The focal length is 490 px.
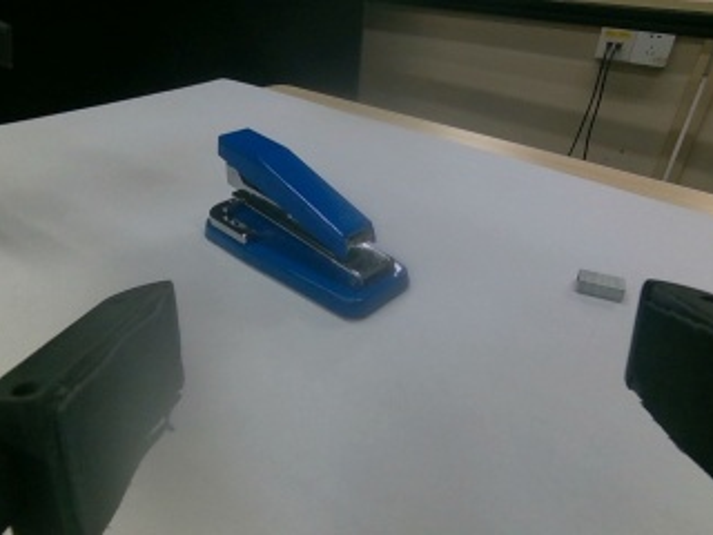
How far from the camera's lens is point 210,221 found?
30.1cm

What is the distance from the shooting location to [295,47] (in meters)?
1.162

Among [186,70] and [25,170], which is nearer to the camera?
[25,170]

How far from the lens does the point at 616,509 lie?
0.162m

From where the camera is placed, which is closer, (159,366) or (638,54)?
(159,366)

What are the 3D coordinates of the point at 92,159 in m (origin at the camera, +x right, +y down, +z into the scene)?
(-0.224, -0.092, 0.411)

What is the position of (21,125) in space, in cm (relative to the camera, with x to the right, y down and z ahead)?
(-33.3, -14.1, 48.0)

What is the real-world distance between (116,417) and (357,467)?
125 mm

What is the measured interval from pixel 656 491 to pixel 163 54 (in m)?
0.982

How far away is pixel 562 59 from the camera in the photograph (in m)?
1.314

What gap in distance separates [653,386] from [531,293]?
0.190m

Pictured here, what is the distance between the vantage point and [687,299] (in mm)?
76

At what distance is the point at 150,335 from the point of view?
2.84 inches

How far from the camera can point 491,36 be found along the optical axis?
138.8 cm

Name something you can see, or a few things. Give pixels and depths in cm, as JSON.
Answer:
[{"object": "blue stapler", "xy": [306, 224], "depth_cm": 25.4}]

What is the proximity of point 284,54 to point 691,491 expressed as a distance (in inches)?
45.81

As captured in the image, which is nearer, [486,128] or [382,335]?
[382,335]

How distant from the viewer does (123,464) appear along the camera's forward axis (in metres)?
0.066
